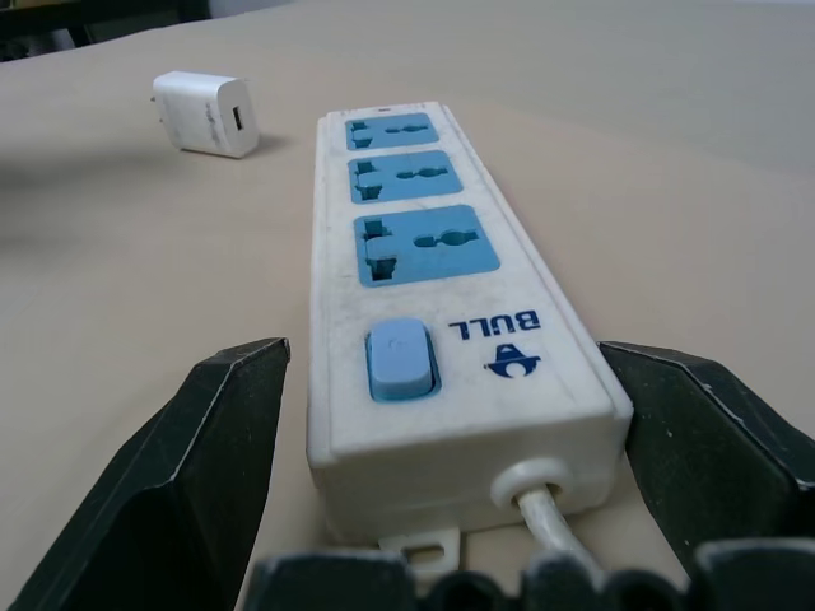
the white charger at pixel 205,108 width across (centimetres)	5.0
the white charger at pixel 205,108 depth (centimetres)	24.9
the blue switch est. width (centimetres)	1.1
the power strip at pixel 465,393 to the blue switch at pixel 400,353 straight line (centimetres)	1.3
